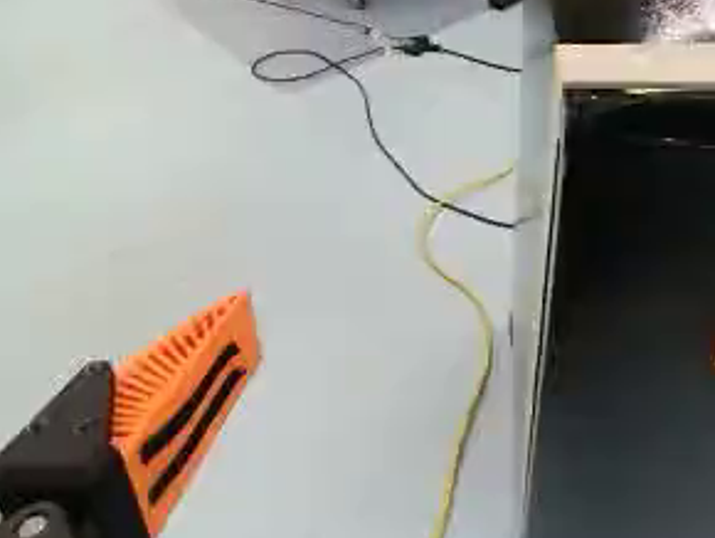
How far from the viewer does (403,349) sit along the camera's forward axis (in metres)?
1.17

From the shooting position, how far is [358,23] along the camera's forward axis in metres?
2.11

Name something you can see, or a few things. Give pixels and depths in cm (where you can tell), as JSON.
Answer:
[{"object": "fridge", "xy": [686, 418], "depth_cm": 55.5}, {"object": "yellow cord", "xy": [477, 405]}, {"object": "floor", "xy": [166, 183], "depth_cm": 161.9}]

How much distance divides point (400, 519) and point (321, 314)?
0.43 metres

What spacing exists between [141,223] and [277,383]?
0.60 m

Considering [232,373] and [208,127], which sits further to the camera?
[208,127]

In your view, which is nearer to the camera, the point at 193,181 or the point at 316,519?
the point at 316,519

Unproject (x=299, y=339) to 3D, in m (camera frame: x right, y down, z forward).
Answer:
(-0.102, 0.130, 1.221)

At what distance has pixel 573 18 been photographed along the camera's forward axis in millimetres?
395

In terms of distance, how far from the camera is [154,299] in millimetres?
1360

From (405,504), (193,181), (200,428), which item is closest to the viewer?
(200,428)

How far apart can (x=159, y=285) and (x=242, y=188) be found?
1.034 ft

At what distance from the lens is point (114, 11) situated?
2.43 m

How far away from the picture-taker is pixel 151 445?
0.478ft

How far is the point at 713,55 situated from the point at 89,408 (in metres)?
0.39

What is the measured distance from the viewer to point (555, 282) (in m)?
0.44

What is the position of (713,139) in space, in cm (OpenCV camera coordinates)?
(21.9, -7.8, 32.2)

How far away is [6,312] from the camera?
141.0 centimetres
